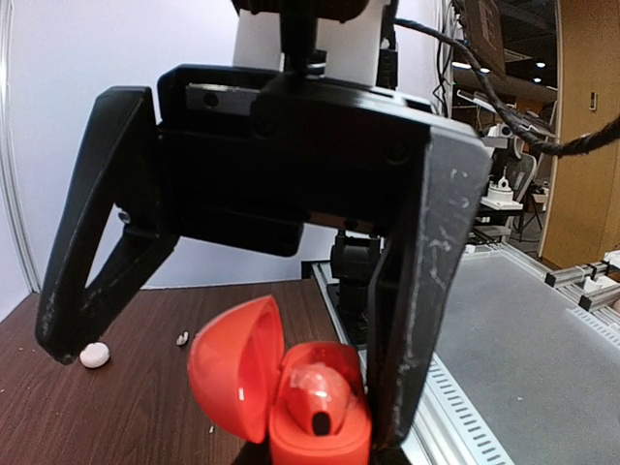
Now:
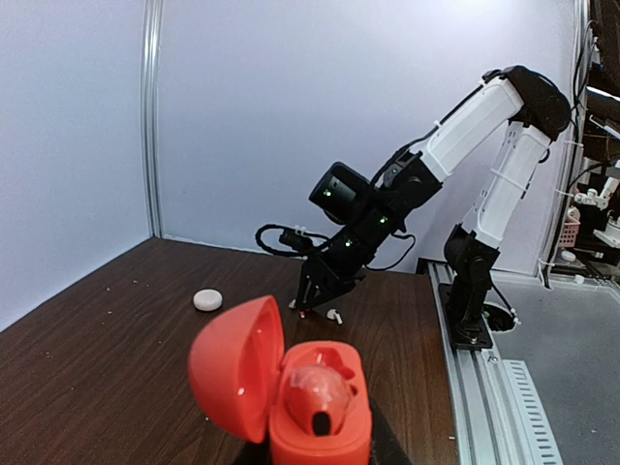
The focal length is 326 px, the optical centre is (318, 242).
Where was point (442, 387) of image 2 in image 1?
hidden
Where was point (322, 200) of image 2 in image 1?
moved
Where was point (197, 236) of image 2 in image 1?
hidden
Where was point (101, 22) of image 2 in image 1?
out of view
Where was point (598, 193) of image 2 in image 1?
hidden
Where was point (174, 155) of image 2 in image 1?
[37, 200]
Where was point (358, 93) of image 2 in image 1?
hidden
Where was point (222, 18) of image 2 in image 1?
[69, 42]
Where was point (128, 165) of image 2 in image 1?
out of view
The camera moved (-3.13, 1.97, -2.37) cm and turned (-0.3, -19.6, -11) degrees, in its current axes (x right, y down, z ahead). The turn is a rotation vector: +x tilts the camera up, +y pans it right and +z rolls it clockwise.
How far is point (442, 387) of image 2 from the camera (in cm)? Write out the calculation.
Match in image 1: hidden, so can't triangulate
Estimated depth: about 37.1 cm
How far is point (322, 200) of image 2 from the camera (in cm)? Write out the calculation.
Match in image 1: it moved, so can't triangulate
Estimated depth: about 43.6 cm
